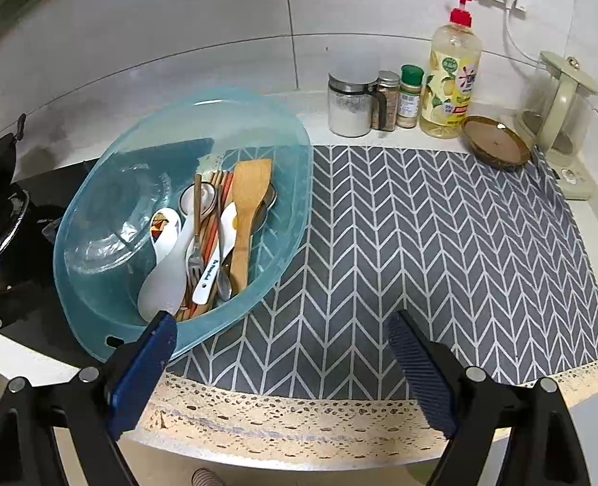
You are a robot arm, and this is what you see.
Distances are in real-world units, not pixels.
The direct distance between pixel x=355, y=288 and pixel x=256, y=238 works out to 0.13 m.
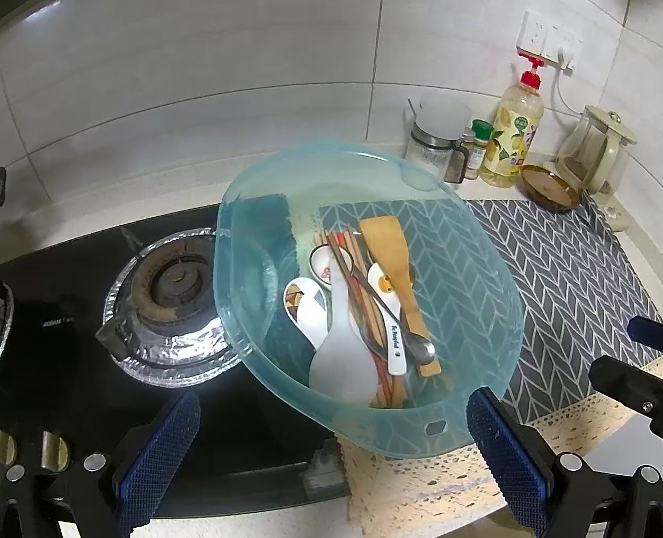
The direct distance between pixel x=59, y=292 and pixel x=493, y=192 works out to 0.74 m.
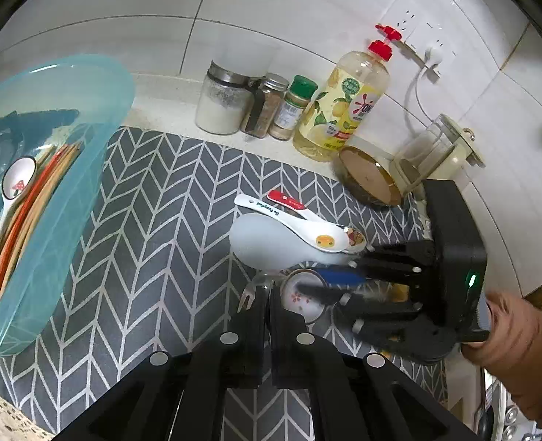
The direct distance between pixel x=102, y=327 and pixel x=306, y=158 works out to 0.36 m.
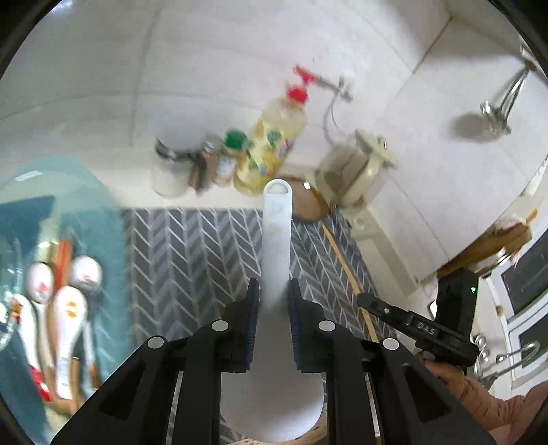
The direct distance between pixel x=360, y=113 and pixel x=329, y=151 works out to 0.14 m.
